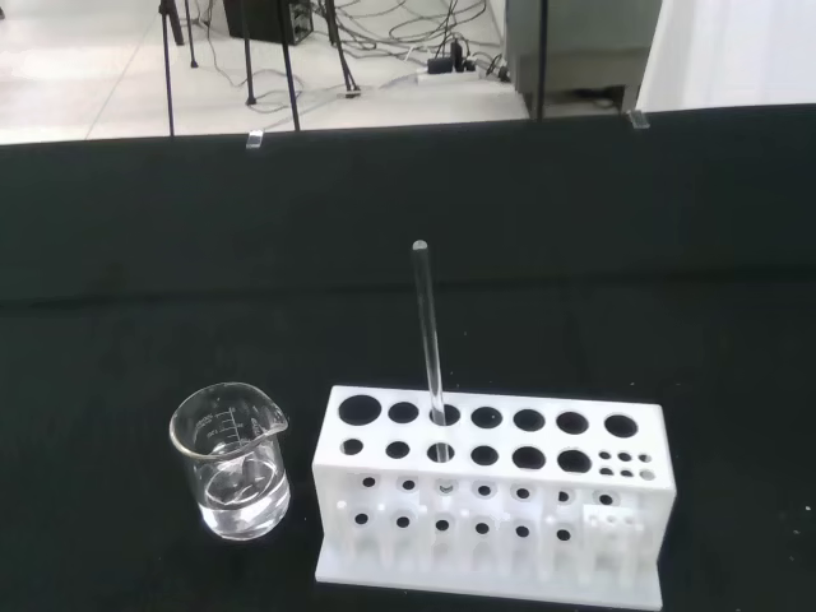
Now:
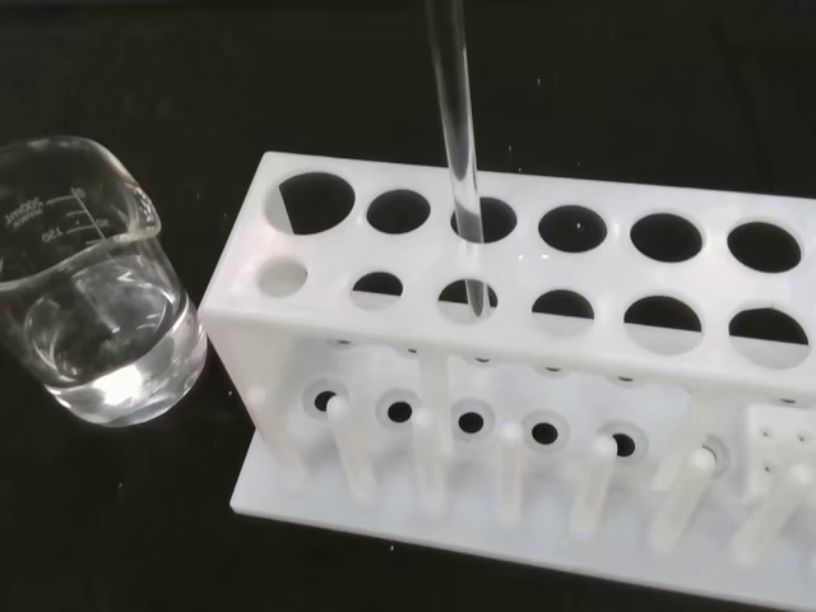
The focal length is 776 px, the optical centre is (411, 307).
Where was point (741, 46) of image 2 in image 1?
[577, 310]
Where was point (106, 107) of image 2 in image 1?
[207, 356]
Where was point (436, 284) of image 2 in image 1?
[425, 446]
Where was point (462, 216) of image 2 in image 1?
[435, 413]
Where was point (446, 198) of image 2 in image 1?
[428, 405]
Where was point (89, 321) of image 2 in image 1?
[240, 476]
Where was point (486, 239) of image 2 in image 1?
[446, 423]
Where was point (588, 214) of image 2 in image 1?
[493, 411]
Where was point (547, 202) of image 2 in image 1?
[474, 405]
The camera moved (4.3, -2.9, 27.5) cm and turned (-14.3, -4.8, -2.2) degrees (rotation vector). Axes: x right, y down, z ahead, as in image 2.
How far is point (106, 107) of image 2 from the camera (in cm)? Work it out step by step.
In image 1: (207, 356)
Lens distortion: small
Corrected for the turn = (207, 356) rotated by (14.3, 4.8, 2.2) degrees = (275, 155)
Parallax in x = 275 - 106 = 169 px
Pixels from centre = 275 - 411 = -136 px
Depth = (focal length * move right - pixels from centre * move ahead) / parallax = (776 * 4.3 - (-136) * 27.5) / 169 = (3336.8 - (-3740)) / 169 = 7076.8 / 169 = 41.9 cm
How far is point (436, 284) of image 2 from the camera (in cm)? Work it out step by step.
In image 1: (425, 446)
Lens distortion: small
Corrected for the turn = (425, 446) rotated by (14.3, 4.8, 2.2) degrees = (488, 253)
Parallax in x = 488 - 436 = 52 px
Pixels from centre = 488 - 411 = 77 px
Depth = (focal length * move right - pixels from centre * move ahead) / parallax = (776 * 4.3 - 77 * 27.5) / 52 = (3336.8 - 2117.5) / 52 = 1219.3 / 52 = 23.4 cm
